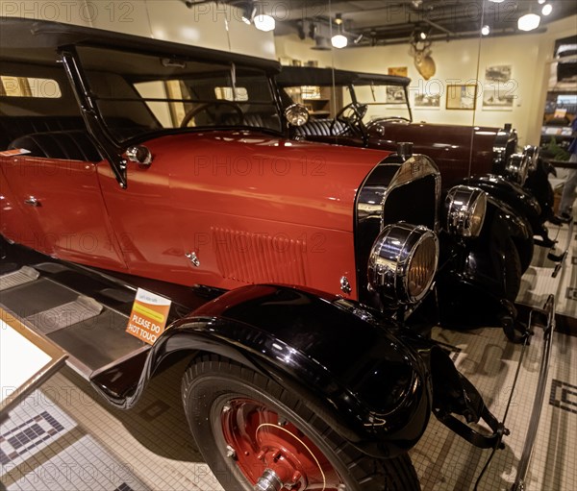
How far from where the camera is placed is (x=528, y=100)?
127 inches

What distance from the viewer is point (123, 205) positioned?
1981 millimetres

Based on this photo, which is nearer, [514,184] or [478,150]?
[514,184]

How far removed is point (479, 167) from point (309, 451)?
315 centimetres

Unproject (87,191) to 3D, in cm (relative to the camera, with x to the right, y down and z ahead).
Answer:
(-113, -30, 211)

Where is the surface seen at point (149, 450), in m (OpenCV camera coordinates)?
(-0.67, 0.99, 1.81)

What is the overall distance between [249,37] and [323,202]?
403 cm

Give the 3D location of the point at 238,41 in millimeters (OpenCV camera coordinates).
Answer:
(-621, -2506, 4617)

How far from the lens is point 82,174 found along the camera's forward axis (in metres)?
2.08

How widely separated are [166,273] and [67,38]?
119cm

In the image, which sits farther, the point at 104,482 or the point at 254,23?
the point at 254,23

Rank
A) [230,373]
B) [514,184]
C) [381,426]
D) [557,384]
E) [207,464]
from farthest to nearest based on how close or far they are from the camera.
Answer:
[514,184], [557,384], [207,464], [230,373], [381,426]

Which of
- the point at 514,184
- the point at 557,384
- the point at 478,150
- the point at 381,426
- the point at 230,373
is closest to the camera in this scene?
the point at 381,426

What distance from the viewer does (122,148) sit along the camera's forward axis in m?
1.89

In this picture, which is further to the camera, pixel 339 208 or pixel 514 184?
pixel 514 184

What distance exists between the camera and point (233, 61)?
2.42m

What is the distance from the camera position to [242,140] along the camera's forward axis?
2.02 metres

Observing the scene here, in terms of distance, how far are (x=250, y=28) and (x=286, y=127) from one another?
96.2 inches

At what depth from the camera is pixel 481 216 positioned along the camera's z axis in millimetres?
1946

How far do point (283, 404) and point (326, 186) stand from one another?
2.57 ft

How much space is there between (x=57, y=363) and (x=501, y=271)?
2.21 meters

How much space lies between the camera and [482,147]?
3.47 m

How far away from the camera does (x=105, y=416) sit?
2.02 m
